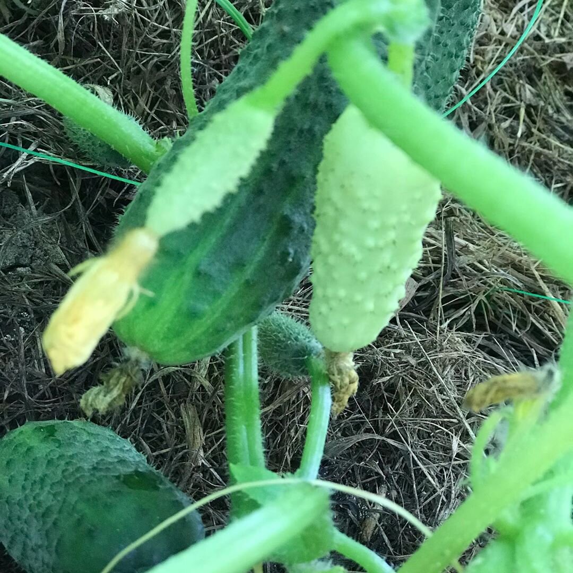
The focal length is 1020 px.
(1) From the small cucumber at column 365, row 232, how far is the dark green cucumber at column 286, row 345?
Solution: 98mm
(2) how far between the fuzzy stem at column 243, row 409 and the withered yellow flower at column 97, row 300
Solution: 134mm
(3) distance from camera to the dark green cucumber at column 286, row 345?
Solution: 353mm
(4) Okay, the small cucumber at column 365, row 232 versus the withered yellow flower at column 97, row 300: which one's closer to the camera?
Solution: the withered yellow flower
